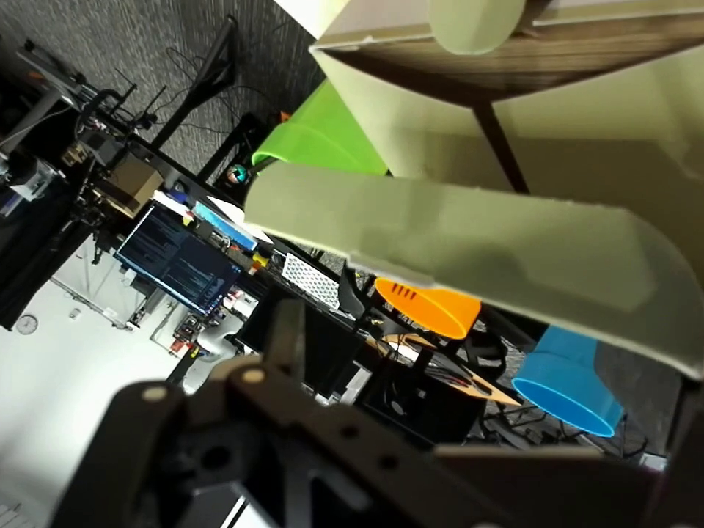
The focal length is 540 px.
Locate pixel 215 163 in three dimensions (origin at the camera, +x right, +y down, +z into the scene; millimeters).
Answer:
(-741, -546, 2933)

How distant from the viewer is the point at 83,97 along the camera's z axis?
406.4cm

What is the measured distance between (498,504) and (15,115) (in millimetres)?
5155

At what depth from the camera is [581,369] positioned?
429 mm

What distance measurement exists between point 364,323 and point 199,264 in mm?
802

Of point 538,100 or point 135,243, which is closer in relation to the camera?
point 538,100

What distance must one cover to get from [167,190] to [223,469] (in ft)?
7.932

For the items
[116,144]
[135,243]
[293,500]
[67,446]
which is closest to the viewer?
[293,500]

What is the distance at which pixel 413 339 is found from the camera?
228.7cm

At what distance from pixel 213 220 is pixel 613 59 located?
7.541ft

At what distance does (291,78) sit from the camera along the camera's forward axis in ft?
8.067

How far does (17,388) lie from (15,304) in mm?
1566

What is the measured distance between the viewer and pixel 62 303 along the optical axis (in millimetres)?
6127

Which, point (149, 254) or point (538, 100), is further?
point (149, 254)

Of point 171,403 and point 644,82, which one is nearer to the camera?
point 171,403

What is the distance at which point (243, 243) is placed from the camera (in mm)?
2364

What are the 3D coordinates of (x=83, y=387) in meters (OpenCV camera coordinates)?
(-2.977, 1.374, 5.987)

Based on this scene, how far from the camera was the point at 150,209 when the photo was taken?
96.31 inches

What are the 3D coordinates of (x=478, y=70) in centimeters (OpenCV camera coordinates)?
(4.1, -6.3, 17.4)

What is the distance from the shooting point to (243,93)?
9.321ft

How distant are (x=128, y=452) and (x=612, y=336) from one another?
0.100 meters

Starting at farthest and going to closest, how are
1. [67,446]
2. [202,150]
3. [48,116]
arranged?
[67,446], [48,116], [202,150]

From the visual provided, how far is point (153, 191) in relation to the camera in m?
2.353
